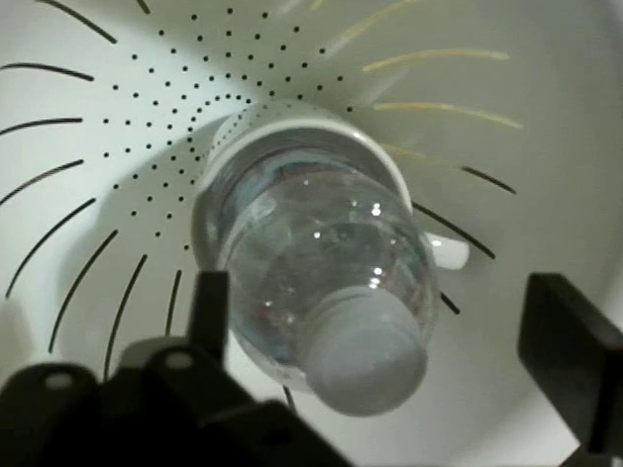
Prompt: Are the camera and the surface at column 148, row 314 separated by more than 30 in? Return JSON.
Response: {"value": false}

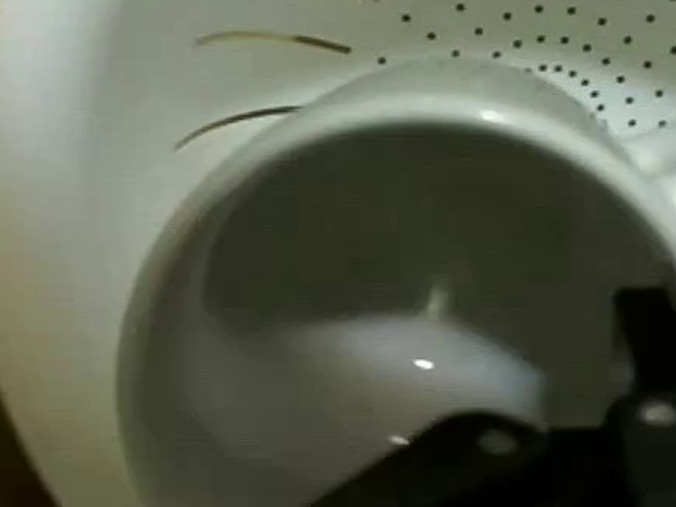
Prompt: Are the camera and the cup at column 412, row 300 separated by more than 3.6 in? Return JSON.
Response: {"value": true}

